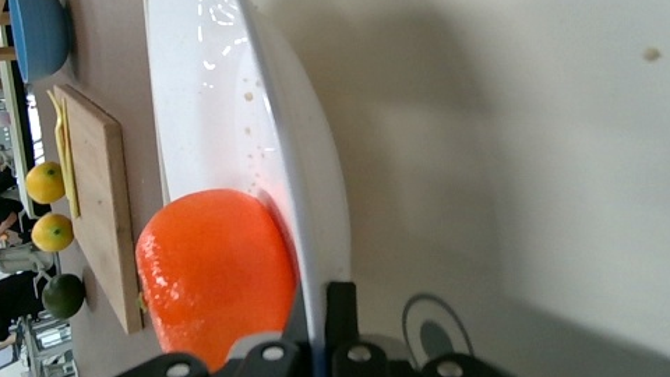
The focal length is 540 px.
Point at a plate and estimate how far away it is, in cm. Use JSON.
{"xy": [240, 119], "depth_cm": 24.0}
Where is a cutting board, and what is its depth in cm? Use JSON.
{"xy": [103, 233], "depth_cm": 61.3}
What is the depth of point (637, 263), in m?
0.12
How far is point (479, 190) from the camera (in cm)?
15.3
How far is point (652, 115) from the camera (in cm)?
11.0
